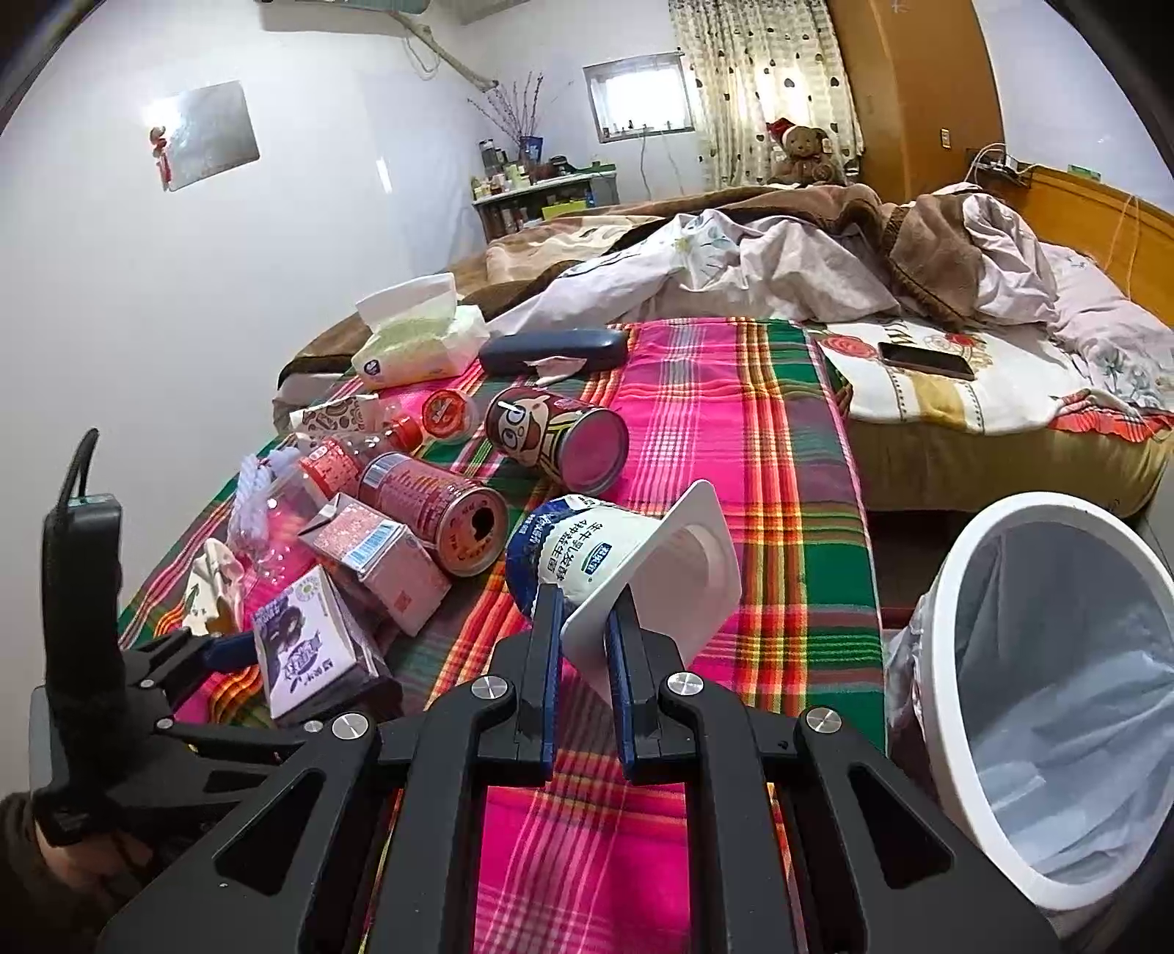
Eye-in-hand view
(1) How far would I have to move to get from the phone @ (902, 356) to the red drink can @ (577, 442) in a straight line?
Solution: 58.3 cm
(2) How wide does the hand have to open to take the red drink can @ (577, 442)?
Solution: 4.2 cm
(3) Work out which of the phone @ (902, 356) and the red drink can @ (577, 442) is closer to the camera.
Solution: The red drink can
